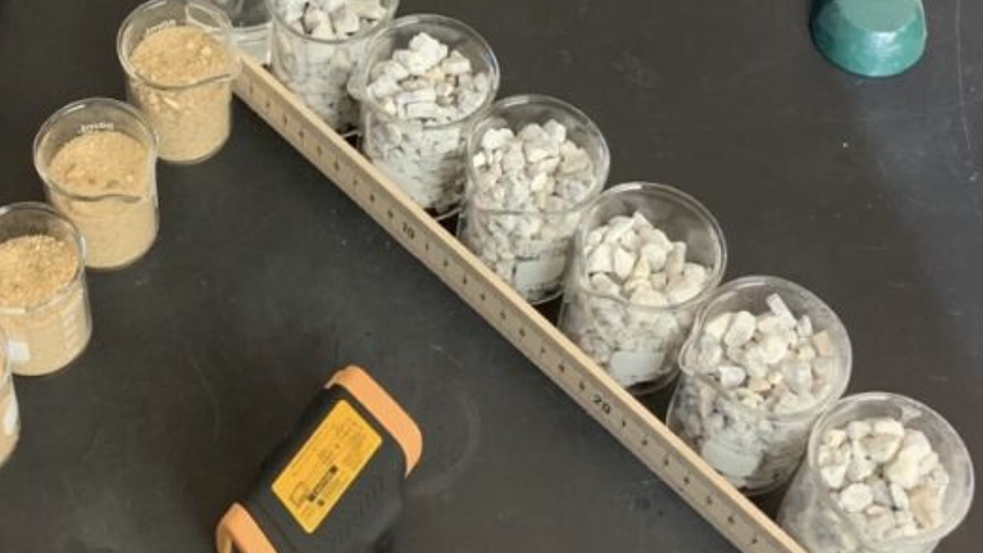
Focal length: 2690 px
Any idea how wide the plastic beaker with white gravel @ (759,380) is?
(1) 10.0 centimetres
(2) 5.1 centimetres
(2) 5.1 centimetres
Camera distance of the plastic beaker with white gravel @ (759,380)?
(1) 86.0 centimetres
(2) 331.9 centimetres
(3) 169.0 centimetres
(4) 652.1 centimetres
(1) 86.0 centimetres
